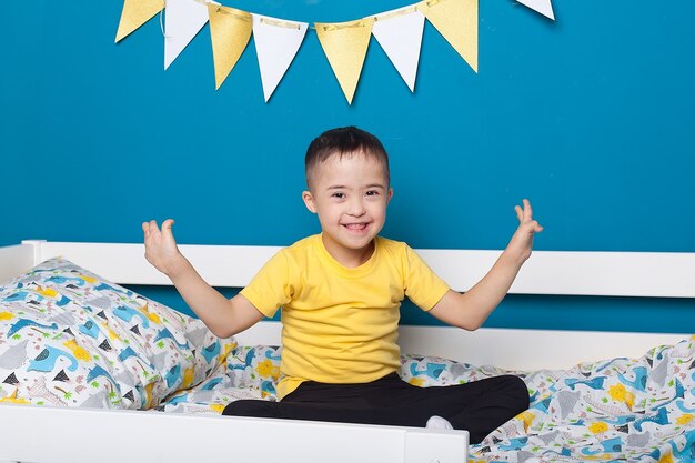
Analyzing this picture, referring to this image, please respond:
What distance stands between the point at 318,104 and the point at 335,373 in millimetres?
735

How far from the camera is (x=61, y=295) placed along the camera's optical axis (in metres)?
1.64

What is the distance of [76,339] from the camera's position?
4.86 ft

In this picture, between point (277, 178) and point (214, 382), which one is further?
point (277, 178)

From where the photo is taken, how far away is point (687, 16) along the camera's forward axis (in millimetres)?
1917

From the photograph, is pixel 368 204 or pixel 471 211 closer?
pixel 368 204

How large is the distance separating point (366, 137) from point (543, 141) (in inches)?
23.0

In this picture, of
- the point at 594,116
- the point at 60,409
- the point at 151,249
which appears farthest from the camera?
the point at 594,116

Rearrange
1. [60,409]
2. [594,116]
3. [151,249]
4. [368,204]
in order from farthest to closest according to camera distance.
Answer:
[594,116]
[368,204]
[151,249]
[60,409]

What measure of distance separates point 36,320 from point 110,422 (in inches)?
21.3

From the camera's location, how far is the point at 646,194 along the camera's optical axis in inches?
76.8

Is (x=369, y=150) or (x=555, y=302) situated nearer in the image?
(x=369, y=150)

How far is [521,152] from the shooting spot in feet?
6.55

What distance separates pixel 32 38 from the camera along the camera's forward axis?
2199 mm

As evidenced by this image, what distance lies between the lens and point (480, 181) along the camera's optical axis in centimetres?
201

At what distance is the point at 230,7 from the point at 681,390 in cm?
129

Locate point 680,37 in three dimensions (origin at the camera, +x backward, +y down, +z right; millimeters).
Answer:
(-1924, -415, 710)

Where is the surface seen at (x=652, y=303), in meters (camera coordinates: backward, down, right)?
(-1.96, 0.16, 0.66)

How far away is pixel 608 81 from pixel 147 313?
1089mm

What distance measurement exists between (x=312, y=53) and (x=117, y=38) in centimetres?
48

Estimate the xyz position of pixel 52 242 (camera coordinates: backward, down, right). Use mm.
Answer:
(-2104, 26, -688)

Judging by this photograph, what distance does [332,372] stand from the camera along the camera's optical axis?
1567mm

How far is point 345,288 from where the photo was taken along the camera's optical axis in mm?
1576
